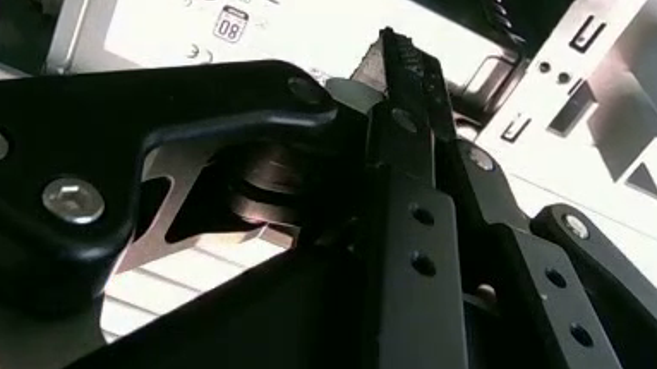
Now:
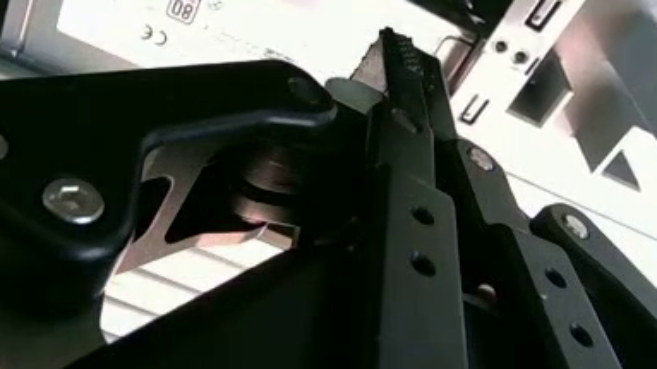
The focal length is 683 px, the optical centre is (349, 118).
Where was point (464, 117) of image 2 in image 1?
[505, 135]
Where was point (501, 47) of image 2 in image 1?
[545, 67]
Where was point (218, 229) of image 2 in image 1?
on the gripper
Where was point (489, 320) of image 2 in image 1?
on the gripper
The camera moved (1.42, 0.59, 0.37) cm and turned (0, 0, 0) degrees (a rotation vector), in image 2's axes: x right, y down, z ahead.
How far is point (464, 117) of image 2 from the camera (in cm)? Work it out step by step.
Same point in image 1: (505, 135)
Lens distortion: small
Without the rotation = (505, 135) rotated by (0, 0, 0) degrees = (505, 135)
Parallax in x = 505 − 464 = 41 px
Pixels from centre = 505 − 349 = 156 px
Depth = (focal length × move right − pixels from centre × move ahead) / parallax = (683 × 1.42 − 156 × 0.37) / 41 = (969.86 − 57.72) / 41 = 912.14 / 41 = 22.2 cm
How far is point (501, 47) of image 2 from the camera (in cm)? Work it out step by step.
Same point in image 1: (545, 67)
Lens distortion: small
Without the rotation = (545, 67) rotated by (0, 0, 0) degrees = (545, 67)
Parallax in x = 545 − 501 = 44 px
Pixels from centre = 545 − 349 = 196 px
Depth = (focal length × move right − pixels from centre × move ahead) / parallax = (683 × 1.42 − 196 × 0.37) / 44 = (969.86 − 72.52) / 44 = 897.34 / 44 = 20.4 cm
